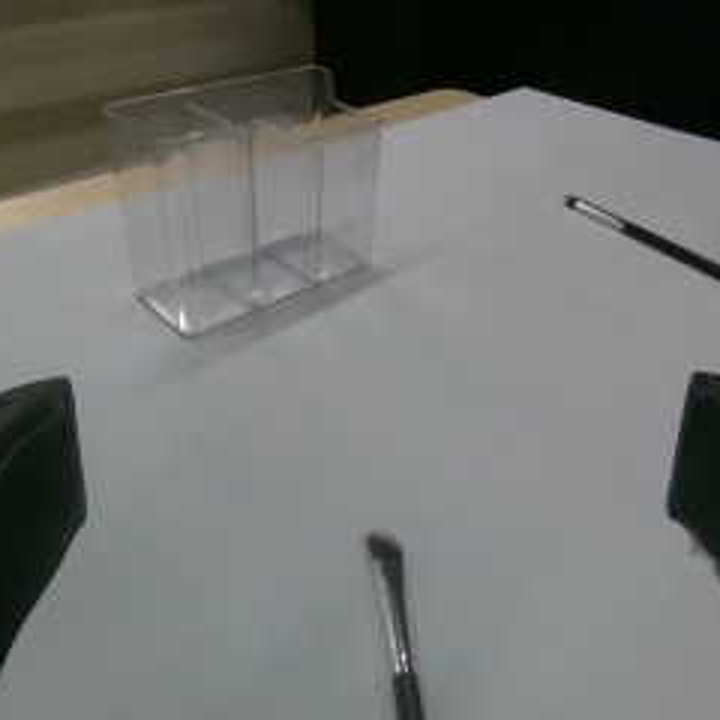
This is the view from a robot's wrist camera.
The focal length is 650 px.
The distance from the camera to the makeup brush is 23.0 cm.
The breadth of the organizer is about 13.2 cm.
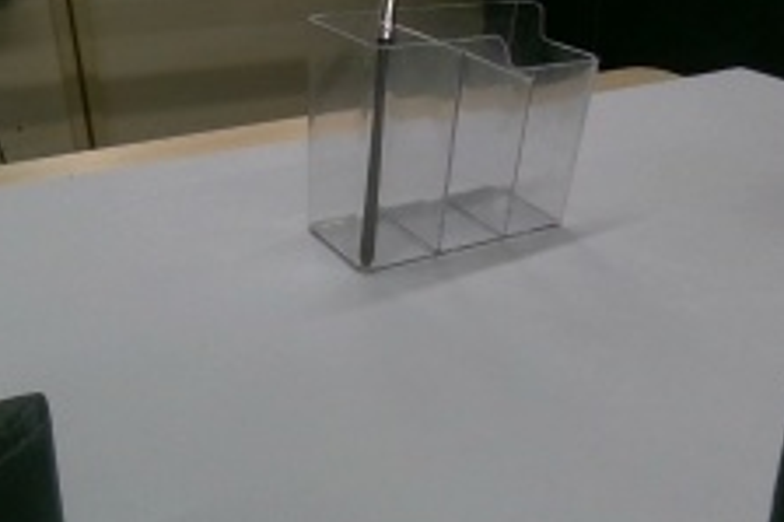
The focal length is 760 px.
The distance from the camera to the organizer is 32.9 cm.
